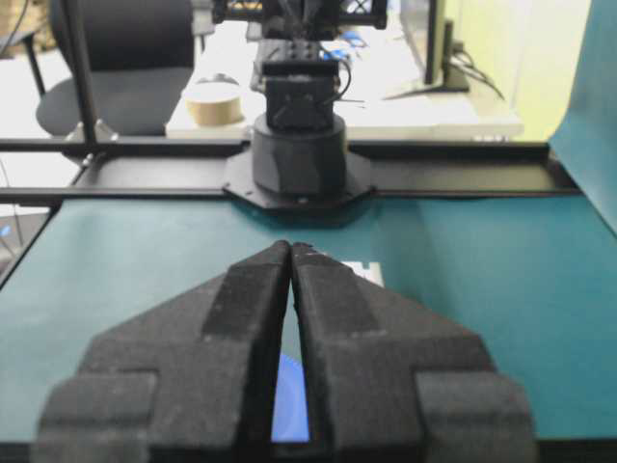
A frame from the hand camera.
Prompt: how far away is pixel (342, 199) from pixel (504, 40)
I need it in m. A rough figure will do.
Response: 1.56 m.

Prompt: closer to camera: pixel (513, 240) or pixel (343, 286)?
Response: Pixel (343, 286).

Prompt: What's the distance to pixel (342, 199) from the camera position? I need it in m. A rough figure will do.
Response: 0.78 m.

